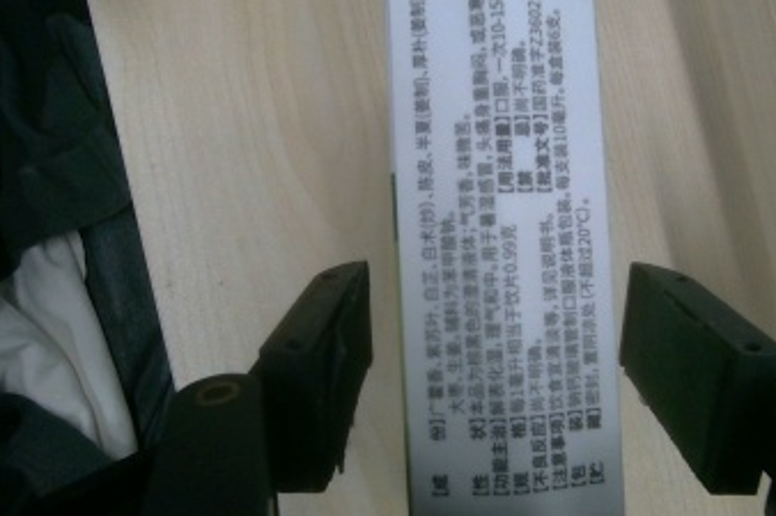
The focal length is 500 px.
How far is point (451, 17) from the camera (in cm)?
6.4
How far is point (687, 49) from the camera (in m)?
0.158
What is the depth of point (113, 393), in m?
0.237
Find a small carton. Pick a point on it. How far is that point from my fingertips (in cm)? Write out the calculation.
Where the fingertips would meet: at (490, 301), depth ≈ 11.2 cm
Small carton: at (494, 253), depth ≈ 6.4 cm
Ahead = object depth − fingertip depth = 6.4 − 11.2 = -4.8 cm
Right of the fingertips ≈ -0.3 cm
Down from the fingertips ≈ -1.0 cm
Straight-line distance = √(ahead² + right² + down²) = √((-4.8)² + (-0.3)² + (-1.0)²) = 4.9 cm
